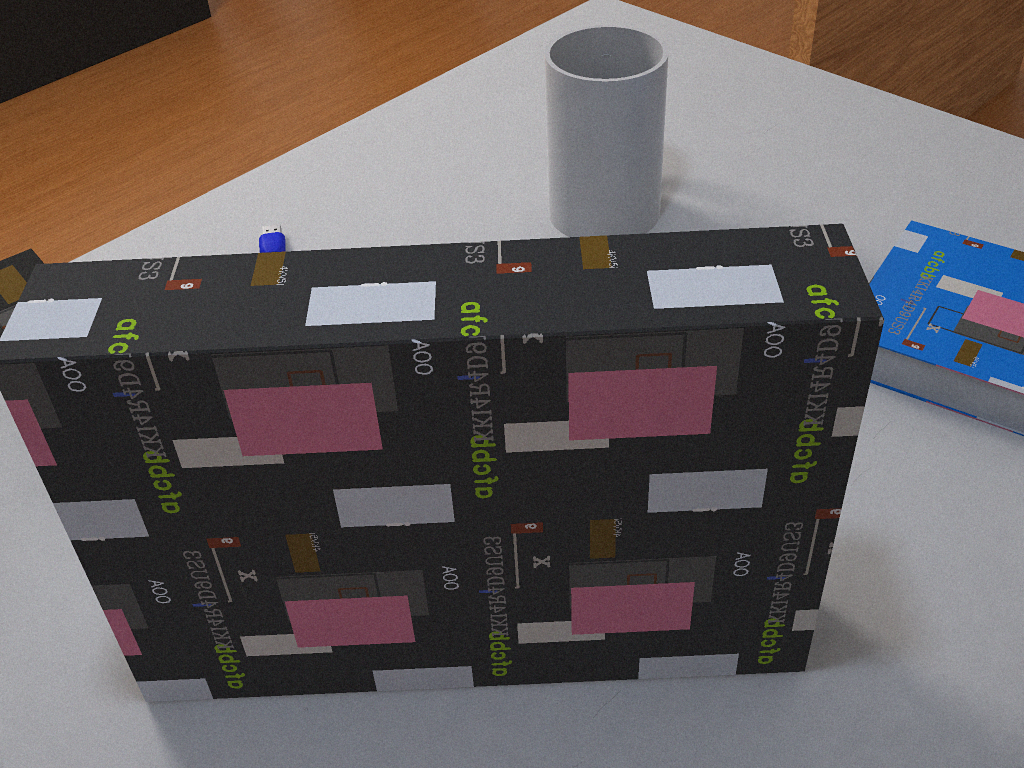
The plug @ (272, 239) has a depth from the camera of 729 mm.
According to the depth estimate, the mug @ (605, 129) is 671 mm from the camera.
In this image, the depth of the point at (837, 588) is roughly 519 mm.
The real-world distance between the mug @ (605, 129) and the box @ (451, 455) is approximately 337 mm.
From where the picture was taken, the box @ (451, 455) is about 393 mm away.
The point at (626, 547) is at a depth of 428 mm.
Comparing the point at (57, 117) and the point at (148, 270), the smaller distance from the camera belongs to the point at (148, 270).
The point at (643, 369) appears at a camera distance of 368 mm.
